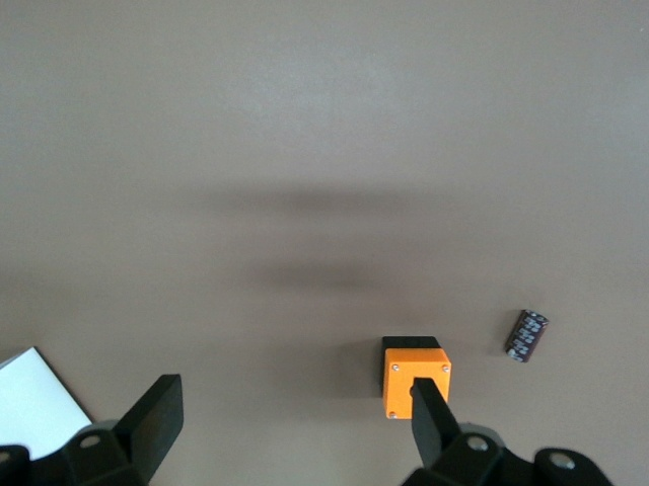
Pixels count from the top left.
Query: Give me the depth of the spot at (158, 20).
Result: around 41.1 centimeters
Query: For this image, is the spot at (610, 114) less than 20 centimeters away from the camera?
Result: no
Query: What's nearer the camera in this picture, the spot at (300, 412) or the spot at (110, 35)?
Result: the spot at (110, 35)
